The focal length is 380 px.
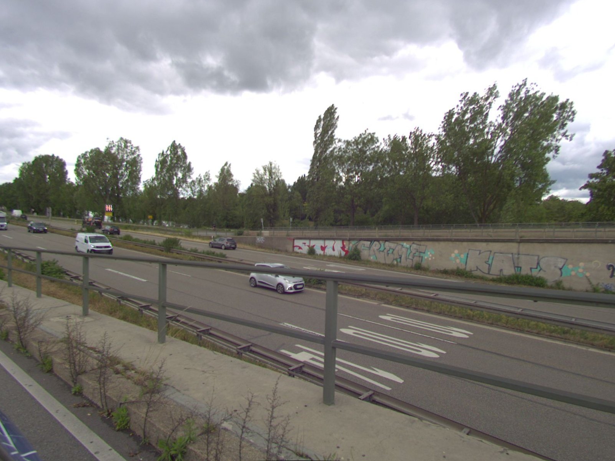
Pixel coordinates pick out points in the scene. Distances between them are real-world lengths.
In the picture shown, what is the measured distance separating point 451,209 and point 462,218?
6.43 ft

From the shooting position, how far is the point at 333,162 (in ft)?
165

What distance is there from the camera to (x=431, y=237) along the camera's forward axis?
4134 cm

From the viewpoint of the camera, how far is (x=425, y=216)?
5606 centimetres

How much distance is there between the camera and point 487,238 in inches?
1463

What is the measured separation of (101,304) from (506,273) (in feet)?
93.4

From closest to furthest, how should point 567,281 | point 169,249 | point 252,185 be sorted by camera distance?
point 567,281
point 169,249
point 252,185

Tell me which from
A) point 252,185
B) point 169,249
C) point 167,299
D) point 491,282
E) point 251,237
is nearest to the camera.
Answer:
point 167,299

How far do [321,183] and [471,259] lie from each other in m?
33.2

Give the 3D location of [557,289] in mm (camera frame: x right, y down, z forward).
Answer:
(18278, 4179, 28351)

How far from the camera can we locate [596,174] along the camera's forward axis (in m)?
35.3

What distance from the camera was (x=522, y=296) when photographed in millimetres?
25770

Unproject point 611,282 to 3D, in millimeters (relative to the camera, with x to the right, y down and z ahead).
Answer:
(20690, 3438, 26442)

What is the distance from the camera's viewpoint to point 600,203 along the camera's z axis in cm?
3589

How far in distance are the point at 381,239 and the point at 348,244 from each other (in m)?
4.08

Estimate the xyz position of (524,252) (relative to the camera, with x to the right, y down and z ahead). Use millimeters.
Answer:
(16718, 1629, 29838)

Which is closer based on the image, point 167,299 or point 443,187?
point 167,299

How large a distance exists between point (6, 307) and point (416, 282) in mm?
26670

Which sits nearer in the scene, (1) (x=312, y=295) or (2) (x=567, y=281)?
(1) (x=312, y=295)

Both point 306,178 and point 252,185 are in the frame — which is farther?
point 252,185

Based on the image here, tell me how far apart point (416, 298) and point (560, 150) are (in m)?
37.1

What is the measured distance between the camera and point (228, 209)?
76.5 m

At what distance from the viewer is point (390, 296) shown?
21.3 metres
